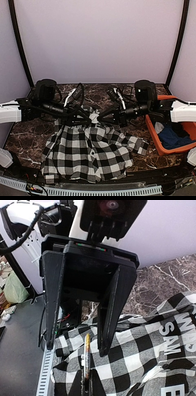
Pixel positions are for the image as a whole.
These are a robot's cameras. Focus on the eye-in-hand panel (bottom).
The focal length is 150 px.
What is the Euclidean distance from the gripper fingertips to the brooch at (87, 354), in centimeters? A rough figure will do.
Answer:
2cm
